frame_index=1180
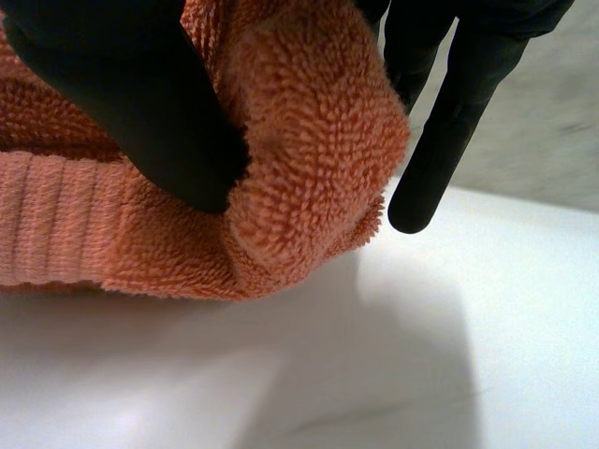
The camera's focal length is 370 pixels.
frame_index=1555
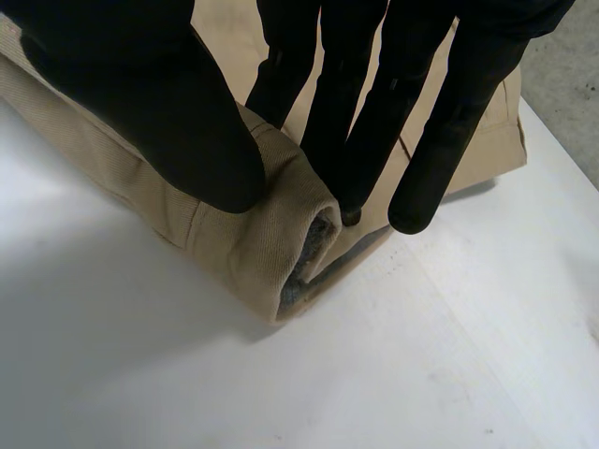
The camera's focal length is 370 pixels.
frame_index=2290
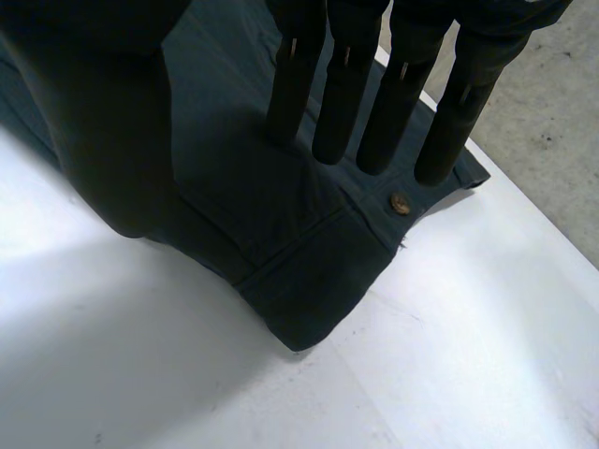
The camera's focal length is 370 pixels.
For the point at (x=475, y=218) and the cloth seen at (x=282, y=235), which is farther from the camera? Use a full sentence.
Between the point at (x=475, y=218) and the cloth seen at (x=282, y=235), the one lying at greater depth is the point at (x=475, y=218).
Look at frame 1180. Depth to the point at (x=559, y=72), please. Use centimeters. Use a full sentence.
The distance from the camera to the point at (x=559, y=72) is 48.4 cm.
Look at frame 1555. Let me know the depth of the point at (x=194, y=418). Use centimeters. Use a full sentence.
The point at (x=194, y=418) appears at a camera distance of 12.5 cm.
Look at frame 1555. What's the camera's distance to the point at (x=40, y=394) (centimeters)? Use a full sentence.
The camera depth at the point at (x=40, y=394) is 10.8 cm.
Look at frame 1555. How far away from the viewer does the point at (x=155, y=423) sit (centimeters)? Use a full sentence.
The distance between the camera and the point at (x=155, y=423) comes out to 11.9 cm.
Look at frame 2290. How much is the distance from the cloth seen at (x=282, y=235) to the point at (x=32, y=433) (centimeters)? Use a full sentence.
The distance separating the cloth seen at (x=282, y=235) and the point at (x=32, y=433) is roughly 11.7 cm.
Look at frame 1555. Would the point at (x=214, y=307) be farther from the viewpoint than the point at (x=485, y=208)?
No
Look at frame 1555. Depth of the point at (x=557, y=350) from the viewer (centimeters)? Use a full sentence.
The camera sees the point at (x=557, y=350) at a depth of 27.2 cm.
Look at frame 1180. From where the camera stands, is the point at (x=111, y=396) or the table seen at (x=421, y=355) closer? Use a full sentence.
Of the table seen at (x=421, y=355) and the point at (x=111, y=396), the one nearer the lens is the point at (x=111, y=396).
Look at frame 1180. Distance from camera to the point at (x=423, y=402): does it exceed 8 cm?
Yes
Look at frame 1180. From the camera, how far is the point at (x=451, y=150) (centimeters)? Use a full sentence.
The point at (x=451, y=150) has a depth from the camera of 12.7 cm.
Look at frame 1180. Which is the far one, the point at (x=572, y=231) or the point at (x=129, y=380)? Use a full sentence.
Depth comparison of the point at (x=572, y=231) and the point at (x=129, y=380): the farther is the point at (x=572, y=231).
